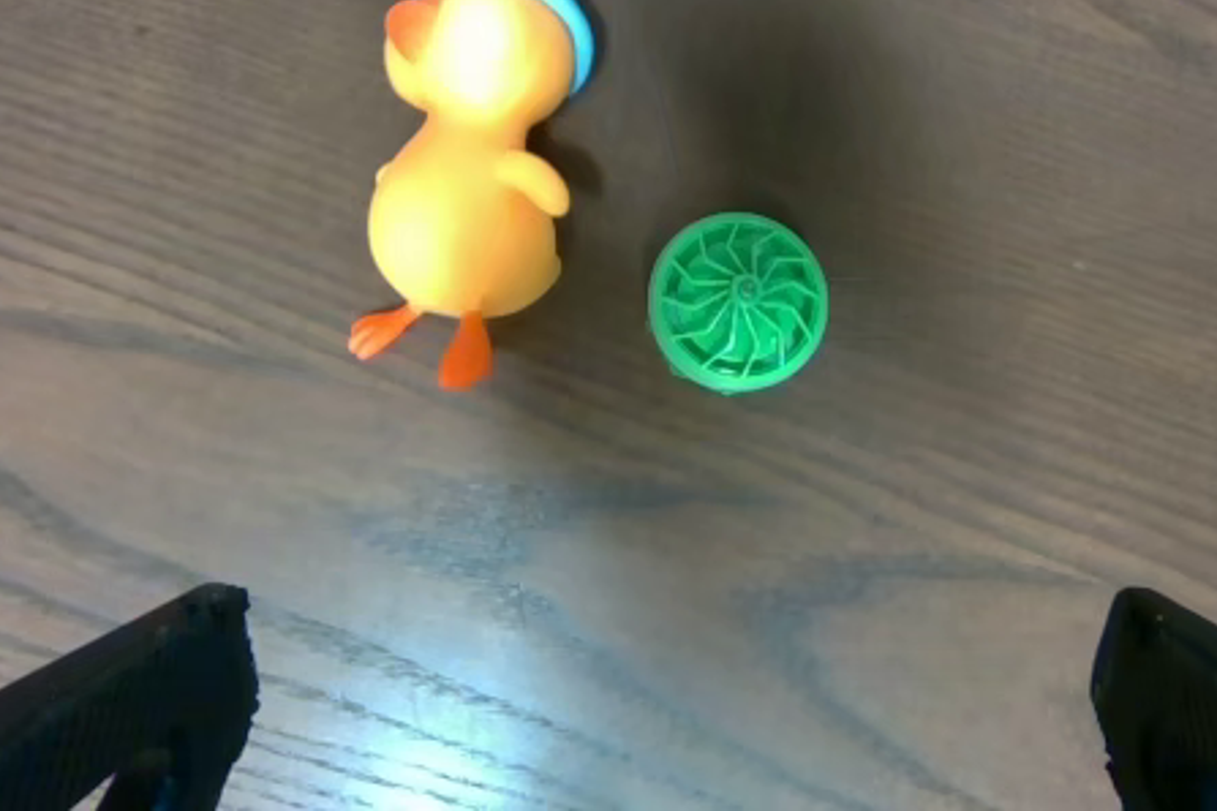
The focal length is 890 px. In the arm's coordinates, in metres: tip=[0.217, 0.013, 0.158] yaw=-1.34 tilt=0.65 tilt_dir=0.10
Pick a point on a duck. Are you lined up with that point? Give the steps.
Duck: pixel (488, 44)
Where the gripper would land, going straight down: (602, 543)
Gap right in the image ≈ -0.035 m
Gap up in the image ≈ 0.132 m
Image right, in the arm's axes = (cos(yaw), sin(yaw)) = (cos(-1.34), sin(-1.34)) = (0.229, -0.973)
Image up, in the arm's axes = (-sin(yaw), cos(yaw)) = (0.973, 0.229)
Move = gap right * image right + gap up * image up = -0.035 * (0.229, -0.973) + 0.132 * (0.973, 0.229) = (0.120, 0.064) m
New position = tip + move = (0.217, 0.013) + (0.120, 0.064) = (0.337, 0.077) m
Distance to move = sqrt(0.120^2 + 0.064^2) = 0.136 m
Lined up (within 0.02 m)? 0.136 >= 0.02, so no
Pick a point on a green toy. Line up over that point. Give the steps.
Green toy: pixel (739, 278)
Where the gripper would land, going straight down: (602, 543)
Gap right in the image ≈ 0.035 m
Gap up in the image ≈ 0.074 m
Image right, in the arm's axes = (cos(yaw), sin(yaw)) = (cos(-1.34), sin(-1.34)) = (0.229, -0.973)
Image up, in the arm's axes = (-sin(yaw), cos(yaw)) = (0.973, 0.229)
Move = gap right * image right + gap up * image up = 0.035 * (0.229, -0.973) + 0.074 * (0.973, 0.229) = (0.080, -0.017) m
New position = tip + move = (0.217, 0.013) + (0.080, -0.017) = (0.297, -0.004) m
Distance to move = sqrt(0.080^2 + (-0.017)^2) = 0.082 m
Lined up before moving (within 0.02 m)? 0.082 >= 0.02, so no
